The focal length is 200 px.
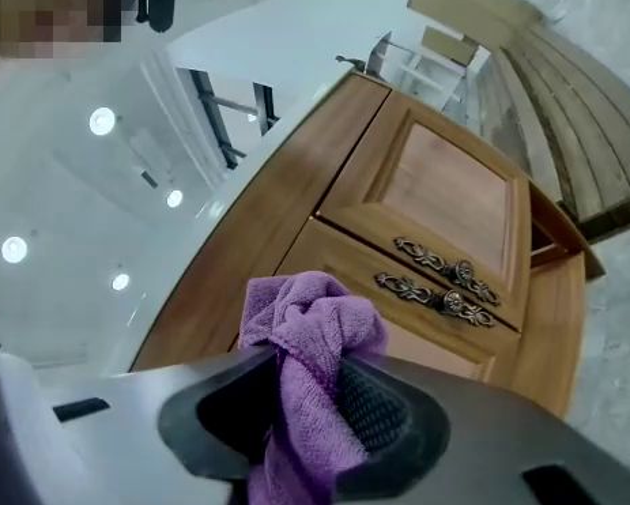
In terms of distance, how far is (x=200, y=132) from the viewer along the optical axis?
4200 millimetres

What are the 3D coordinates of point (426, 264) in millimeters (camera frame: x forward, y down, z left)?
(188, 12, -109)

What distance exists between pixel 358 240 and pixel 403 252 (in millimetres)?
46

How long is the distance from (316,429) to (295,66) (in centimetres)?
314.5

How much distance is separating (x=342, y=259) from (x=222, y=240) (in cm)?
11.2

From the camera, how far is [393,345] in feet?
0.568

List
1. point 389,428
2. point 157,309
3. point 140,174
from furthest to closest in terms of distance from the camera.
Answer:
point 140,174
point 157,309
point 389,428

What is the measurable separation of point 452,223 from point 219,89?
4.842 m

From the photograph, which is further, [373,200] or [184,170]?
[184,170]

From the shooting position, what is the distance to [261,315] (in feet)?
0.346

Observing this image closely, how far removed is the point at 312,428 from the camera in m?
0.072

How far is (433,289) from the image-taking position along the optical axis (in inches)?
7.15

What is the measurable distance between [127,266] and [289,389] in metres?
6.367

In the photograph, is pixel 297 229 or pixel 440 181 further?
pixel 440 181

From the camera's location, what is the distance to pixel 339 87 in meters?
0.259

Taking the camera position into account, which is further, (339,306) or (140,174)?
(140,174)

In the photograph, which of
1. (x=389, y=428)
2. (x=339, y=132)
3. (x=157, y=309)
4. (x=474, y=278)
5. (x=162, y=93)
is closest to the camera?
(x=389, y=428)

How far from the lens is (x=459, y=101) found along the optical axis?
43.87 inches

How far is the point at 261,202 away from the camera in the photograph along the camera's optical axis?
194 mm

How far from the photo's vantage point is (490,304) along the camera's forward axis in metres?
0.183

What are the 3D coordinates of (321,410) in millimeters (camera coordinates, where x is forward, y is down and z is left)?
(76, 68, -3)

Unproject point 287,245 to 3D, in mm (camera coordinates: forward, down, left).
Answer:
(184, -6, 25)

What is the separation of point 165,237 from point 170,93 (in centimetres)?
381.7
